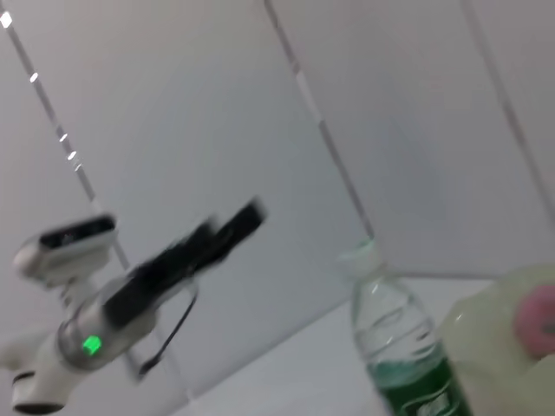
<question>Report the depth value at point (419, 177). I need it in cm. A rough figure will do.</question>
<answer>Roughly 76 cm from the viewpoint.</answer>
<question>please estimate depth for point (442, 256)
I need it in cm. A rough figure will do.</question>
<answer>The depth is 79 cm.</answer>
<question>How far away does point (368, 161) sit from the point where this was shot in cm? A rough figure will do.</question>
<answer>It's roughly 86 cm from the lens.</answer>
